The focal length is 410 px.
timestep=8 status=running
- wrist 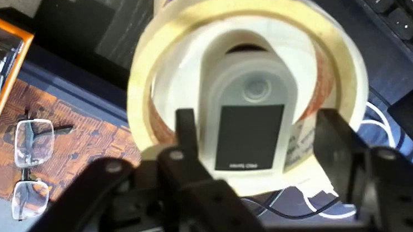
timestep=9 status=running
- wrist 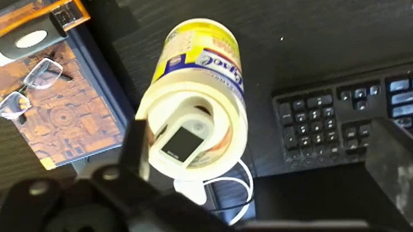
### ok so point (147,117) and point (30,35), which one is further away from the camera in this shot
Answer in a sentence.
Out of point (147,117) and point (30,35), the one further from the camera is point (30,35).

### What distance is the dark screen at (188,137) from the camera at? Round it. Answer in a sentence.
The image puts the dark screen at (188,137) at a depth of 36 cm.

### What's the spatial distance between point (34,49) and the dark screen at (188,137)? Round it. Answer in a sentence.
The actual distance between point (34,49) and the dark screen at (188,137) is close to 21 cm.

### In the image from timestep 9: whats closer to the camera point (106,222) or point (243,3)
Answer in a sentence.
Between point (106,222) and point (243,3), the one that comes first in depth is point (106,222).

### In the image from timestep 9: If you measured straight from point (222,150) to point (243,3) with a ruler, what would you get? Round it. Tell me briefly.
The straight-line distance between point (222,150) and point (243,3) is 24 cm.

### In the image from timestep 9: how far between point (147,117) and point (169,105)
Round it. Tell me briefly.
Straight-line distance, point (147,117) to point (169,105): 2 cm.

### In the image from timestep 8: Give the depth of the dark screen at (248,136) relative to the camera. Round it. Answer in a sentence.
From where the picture was taken, the dark screen at (248,136) is about 17 cm away.

